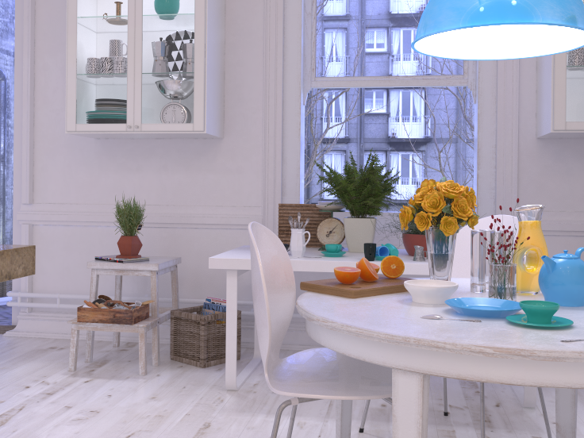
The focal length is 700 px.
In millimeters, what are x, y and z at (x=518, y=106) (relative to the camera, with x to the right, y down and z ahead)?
(1271, -631, 3943)

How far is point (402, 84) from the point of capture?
4.17 m

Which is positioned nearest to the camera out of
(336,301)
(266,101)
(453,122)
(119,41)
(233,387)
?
(336,301)

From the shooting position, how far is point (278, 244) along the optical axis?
2.08m

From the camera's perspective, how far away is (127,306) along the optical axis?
11.8ft

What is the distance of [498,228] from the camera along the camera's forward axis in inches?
75.0

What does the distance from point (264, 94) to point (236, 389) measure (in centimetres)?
175

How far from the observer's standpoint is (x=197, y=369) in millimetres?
3657

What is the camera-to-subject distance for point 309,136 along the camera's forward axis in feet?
24.6

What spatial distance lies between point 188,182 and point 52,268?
3.38 ft

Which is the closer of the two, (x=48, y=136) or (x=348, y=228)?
(x=348, y=228)

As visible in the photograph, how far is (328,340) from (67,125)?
2.74 m

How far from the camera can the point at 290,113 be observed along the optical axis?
4.18m

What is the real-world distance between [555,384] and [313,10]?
10.7 ft

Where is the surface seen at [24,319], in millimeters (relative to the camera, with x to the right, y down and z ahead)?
(-1679, 630, 4432)

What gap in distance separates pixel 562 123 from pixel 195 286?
7.42ft

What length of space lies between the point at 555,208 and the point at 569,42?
1759 millimetres

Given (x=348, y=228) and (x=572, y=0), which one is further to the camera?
(x=348, y=228)

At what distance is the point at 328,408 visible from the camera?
3043 mm

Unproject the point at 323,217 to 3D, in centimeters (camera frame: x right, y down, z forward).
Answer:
(17, -1, 383)

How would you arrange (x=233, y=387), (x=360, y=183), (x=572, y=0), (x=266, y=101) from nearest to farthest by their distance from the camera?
(x=572, y=0) → (x=233, y=387) → (x=360, y=183) → (x=266, y=101)

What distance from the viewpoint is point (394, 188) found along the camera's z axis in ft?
11.6

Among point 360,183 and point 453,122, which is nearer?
point 360,183
